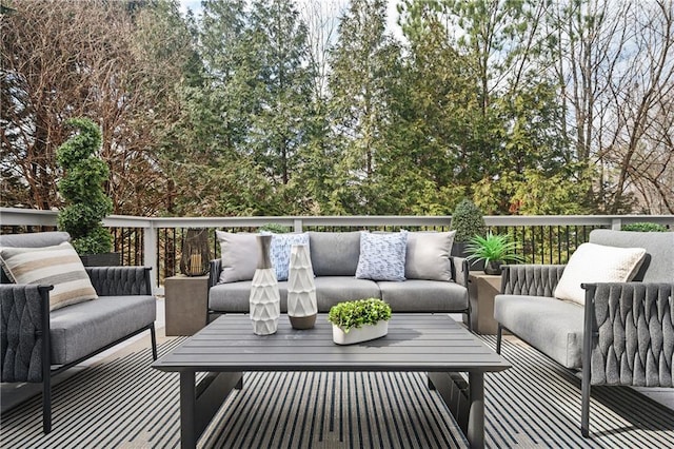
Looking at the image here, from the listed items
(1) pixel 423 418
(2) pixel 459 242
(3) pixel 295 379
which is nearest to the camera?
(1) pixel 423 418

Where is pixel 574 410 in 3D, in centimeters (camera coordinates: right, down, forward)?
(115, 90, 209)

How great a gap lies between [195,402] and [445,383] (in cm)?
110

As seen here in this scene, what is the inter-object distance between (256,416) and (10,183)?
5.84 metres

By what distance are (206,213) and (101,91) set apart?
99.8 inches

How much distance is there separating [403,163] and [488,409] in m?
6.00

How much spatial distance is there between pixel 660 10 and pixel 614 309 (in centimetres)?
786

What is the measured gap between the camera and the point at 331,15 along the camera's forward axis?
7934 mm

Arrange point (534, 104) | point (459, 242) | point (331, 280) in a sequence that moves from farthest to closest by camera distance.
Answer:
point (534, 104), point (459, 242), point (331, 280)

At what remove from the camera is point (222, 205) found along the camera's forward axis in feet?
25.6

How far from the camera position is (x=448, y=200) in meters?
7.75

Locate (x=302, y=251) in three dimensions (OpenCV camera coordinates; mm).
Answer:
(-163, 128, 2053)

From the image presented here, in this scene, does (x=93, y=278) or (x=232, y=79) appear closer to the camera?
(x=93, y=278)

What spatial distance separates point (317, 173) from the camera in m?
7.73

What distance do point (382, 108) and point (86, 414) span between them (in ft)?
22.0

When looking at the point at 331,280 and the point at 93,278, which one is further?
the point at 331,280

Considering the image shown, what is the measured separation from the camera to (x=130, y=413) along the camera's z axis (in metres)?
2.06

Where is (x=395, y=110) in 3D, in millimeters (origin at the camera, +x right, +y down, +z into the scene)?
(1054, -2060, 7754)

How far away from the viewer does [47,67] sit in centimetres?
611

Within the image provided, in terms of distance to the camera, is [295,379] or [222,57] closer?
[295,379]

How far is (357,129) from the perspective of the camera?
25.3 feet

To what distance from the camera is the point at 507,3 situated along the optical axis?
7.64 metres

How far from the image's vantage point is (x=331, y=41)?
793cm
